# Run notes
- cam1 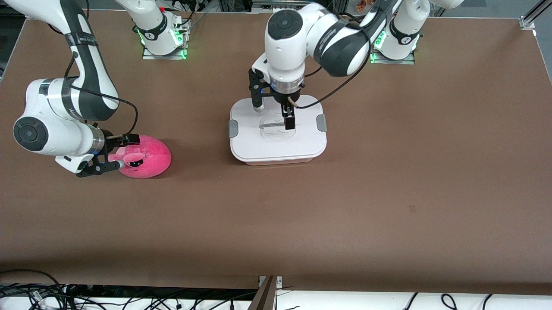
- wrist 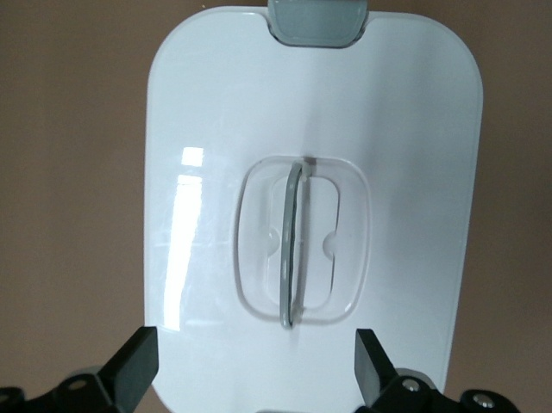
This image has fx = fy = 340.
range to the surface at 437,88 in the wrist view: 0.227 metres
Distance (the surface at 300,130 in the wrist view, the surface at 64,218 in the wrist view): 0.290 metres
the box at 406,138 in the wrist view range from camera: 0.230 metres
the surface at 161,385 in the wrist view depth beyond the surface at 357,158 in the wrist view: 0.044 metres
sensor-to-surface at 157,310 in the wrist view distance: 0.280 metres
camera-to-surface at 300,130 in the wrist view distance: 0.232 metres
